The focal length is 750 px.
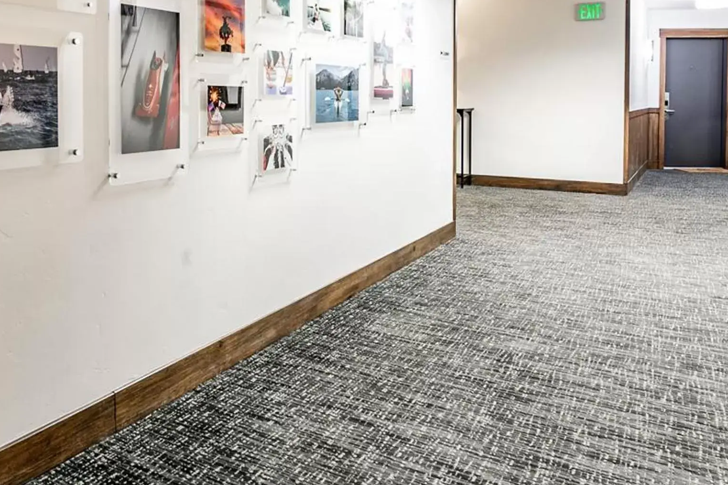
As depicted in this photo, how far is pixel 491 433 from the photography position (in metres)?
2.54

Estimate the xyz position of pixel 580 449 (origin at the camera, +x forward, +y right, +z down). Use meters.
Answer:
(2.47, 0.64, 0.62)

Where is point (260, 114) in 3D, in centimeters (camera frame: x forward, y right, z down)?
(310, -44, -54)

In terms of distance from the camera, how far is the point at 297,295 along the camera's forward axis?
3.50 m

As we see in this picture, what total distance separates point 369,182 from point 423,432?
1993 millimetres

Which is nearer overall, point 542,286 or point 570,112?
point 542,286

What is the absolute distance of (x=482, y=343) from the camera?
340 centimetres

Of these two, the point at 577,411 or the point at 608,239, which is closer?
the point at 577,411

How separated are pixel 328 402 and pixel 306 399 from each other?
0.08 m

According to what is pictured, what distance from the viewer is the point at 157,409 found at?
2560 mm

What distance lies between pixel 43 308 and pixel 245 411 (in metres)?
0.83

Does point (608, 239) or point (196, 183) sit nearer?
point (196, 183)

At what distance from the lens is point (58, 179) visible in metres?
2.05

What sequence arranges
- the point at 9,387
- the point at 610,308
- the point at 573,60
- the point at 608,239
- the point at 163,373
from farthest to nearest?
the point at 573,60
the point at 608,239
the point at 610,308
the point at 163,373
the point at 9,387

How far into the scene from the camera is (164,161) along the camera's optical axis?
2483mm

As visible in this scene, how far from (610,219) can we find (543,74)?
8.27ft

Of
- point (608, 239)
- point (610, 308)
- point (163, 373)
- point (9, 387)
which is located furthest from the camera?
point (608, 239)

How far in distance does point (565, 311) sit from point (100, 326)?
2454 mm

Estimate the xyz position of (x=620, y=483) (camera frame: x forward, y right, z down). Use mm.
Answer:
(2280, 693, 660)

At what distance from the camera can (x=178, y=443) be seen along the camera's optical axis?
2.32 m

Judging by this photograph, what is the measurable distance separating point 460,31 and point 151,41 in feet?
23.2

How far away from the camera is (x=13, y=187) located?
1.91 metres

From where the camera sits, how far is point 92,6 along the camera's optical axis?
2.10 meters
